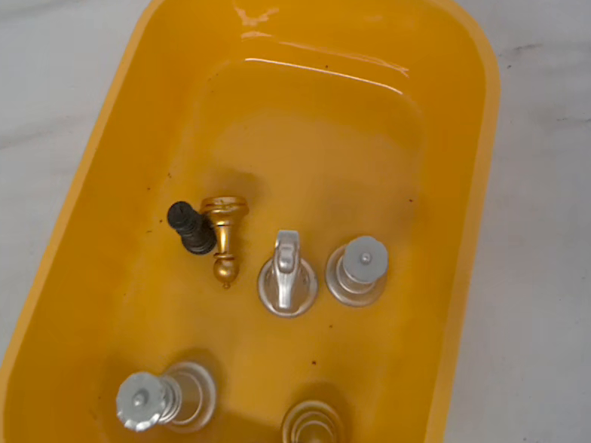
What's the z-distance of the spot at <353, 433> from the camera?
240 millimeters
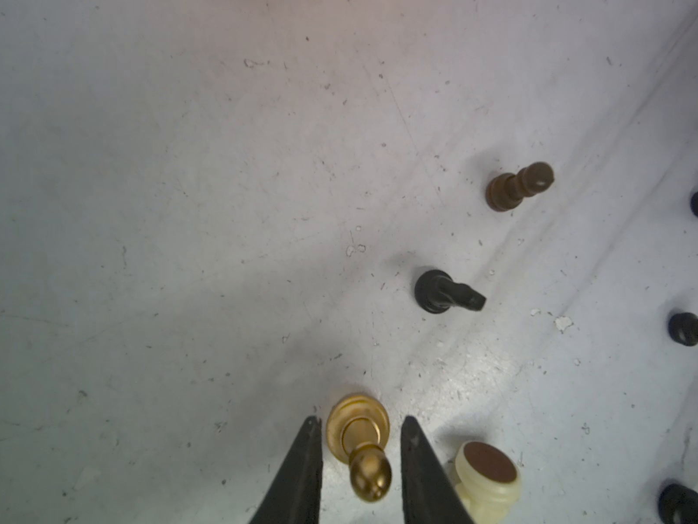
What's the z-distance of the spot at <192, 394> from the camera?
113 millimeters
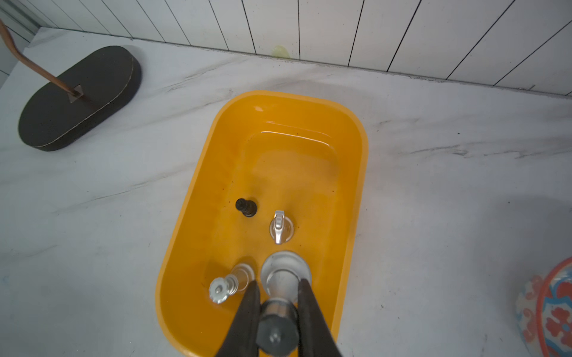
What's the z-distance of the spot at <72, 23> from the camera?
408 millimeters
